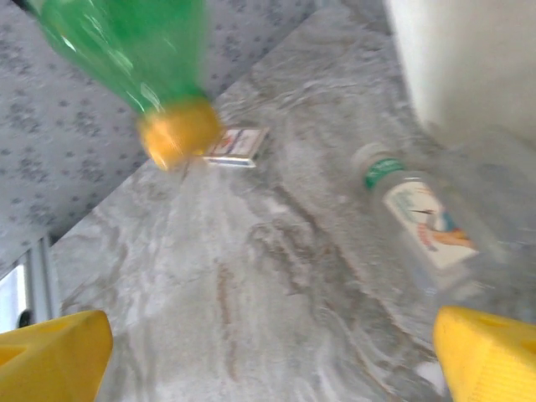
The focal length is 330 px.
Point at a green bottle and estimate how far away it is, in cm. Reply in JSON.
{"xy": [140, 46], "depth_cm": 11.4}
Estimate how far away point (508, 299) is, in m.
0.24
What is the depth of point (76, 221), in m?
0.61
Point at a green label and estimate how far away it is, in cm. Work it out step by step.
Position in the image: (383, 167)
Edges: (364, 181), (399, 160)
Span in pixels = √((399 − 364)² + (181 − 160)²) = 41 px
True span ≈ 3.5 cm
Distance from the camera = focal length × true span ÷ span in pixels = 330 × 3.5 ÷ 41 = 28.2 cm
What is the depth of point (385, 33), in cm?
48.8
